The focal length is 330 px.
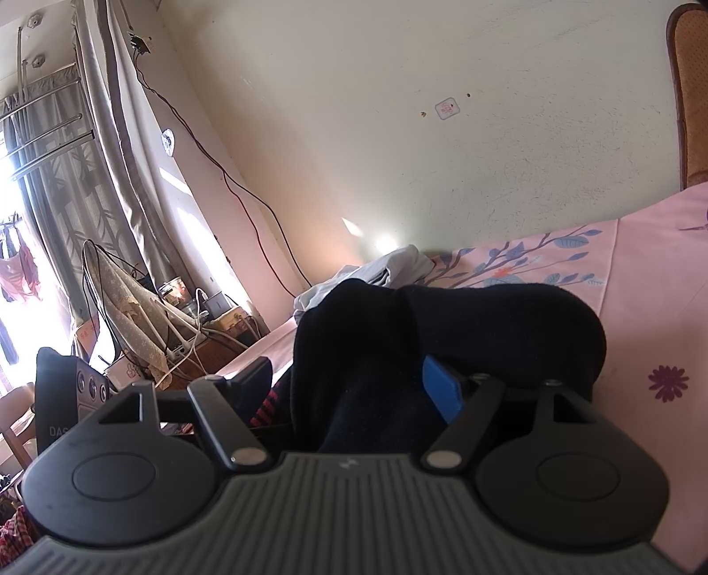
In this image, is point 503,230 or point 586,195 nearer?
point 586,195

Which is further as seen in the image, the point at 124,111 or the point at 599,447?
the point at 124,111

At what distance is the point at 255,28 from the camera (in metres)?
0.504

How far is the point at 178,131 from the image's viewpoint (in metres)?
0.702

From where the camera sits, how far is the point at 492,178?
0.407 meters

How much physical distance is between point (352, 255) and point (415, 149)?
0.933ft

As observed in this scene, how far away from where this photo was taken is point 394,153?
1.618ft

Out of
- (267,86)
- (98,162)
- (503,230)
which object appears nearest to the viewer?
(503,230)

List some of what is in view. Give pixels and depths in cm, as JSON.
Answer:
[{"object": "cream wall", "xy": [398, 132], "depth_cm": 46.5}, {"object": "cluttered side table", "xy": [199, 319], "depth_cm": 79.9}]

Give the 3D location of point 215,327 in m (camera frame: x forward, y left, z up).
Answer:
(0.764, 0.320, -0.101)

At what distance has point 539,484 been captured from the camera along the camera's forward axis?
1.75 inches

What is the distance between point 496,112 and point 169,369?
2.755ft

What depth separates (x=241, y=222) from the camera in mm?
779

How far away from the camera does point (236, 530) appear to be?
1.50 inches

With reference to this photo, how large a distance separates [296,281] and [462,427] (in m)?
0.799

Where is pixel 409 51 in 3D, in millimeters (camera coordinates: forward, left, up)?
(375, -89, 330)

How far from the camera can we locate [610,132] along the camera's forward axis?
0.851 ft

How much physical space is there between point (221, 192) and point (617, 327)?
0.813 meters
